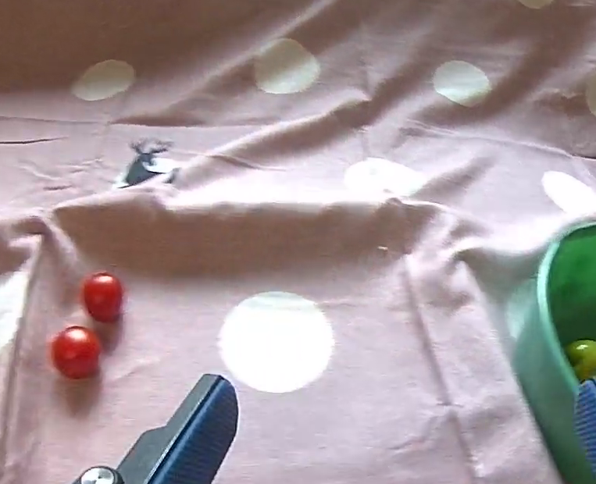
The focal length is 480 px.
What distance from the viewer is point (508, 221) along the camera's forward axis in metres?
0.370

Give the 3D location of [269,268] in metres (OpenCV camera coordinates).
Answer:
(-0.018, 0.017, 0.309)

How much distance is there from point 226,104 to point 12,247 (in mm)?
240

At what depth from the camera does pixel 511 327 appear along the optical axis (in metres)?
0.287

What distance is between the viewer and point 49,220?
0.928 ft

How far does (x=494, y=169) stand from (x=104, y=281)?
13.84 inches

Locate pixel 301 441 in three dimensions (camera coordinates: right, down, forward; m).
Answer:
(-0.002, 0.102, 0.234)

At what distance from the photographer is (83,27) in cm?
46.4

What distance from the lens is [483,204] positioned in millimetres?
384

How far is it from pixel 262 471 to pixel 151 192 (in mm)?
185

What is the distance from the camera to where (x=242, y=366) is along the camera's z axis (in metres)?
0.265

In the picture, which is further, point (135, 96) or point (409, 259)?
point (135, 96)

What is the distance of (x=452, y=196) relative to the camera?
15.00 inches

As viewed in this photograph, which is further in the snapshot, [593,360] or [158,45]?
[158,45]

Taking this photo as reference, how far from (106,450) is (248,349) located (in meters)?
0.102

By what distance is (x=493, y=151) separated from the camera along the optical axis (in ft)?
1.456

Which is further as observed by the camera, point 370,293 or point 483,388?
point 370,293
